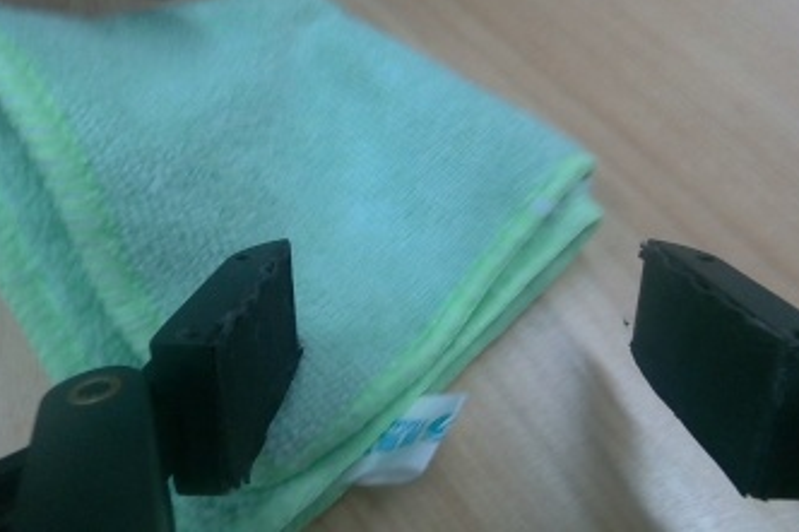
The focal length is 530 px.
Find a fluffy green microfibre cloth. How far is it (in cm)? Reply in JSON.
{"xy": [172, 136], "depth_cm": 10.9}
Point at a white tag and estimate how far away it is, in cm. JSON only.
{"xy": [398, 456], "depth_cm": 9.1}
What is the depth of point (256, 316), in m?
0.073
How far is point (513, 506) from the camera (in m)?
0.113
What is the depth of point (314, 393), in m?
0.089
